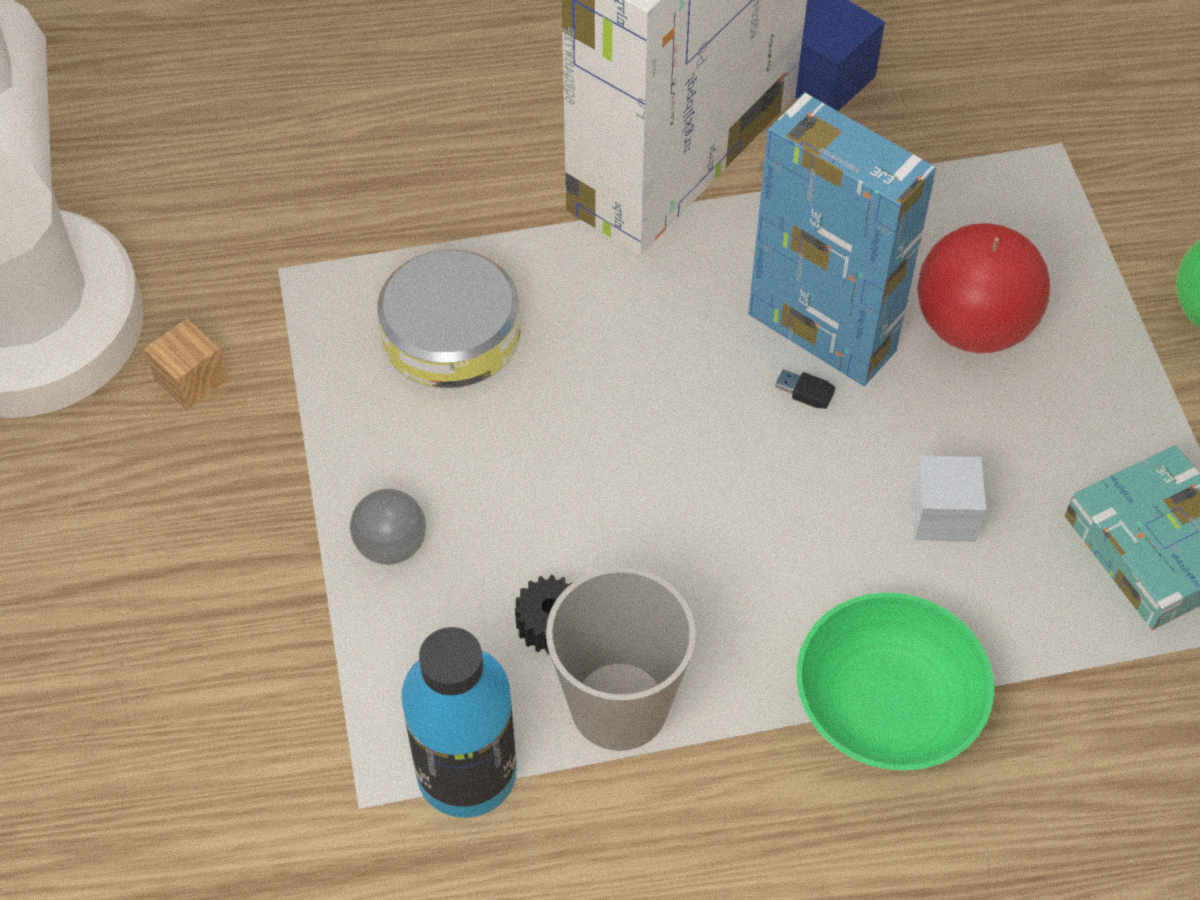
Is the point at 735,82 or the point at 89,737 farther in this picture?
the point at 735,82

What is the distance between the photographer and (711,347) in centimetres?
118.3

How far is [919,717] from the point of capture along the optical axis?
1.043 meters

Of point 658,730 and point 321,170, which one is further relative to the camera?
point 321,170

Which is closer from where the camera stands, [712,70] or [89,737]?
[89,737]

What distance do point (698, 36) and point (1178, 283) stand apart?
12.89 inches

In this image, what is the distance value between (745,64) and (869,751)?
436 mm

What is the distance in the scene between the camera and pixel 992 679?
102.7 centimetres

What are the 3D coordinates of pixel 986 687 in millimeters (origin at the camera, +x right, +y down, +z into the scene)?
(205, 126, 1026)

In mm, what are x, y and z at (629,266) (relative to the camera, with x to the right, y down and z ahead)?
(19, -115, 1217)

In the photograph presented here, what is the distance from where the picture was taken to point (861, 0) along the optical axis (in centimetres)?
134.6

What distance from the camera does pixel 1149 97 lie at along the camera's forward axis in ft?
4.254

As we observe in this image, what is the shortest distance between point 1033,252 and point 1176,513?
17.5 centimetres

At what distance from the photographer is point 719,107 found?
3.930ft

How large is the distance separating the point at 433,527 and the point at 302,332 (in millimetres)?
164

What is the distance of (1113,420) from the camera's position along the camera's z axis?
1.153m

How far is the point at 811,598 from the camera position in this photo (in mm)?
1087
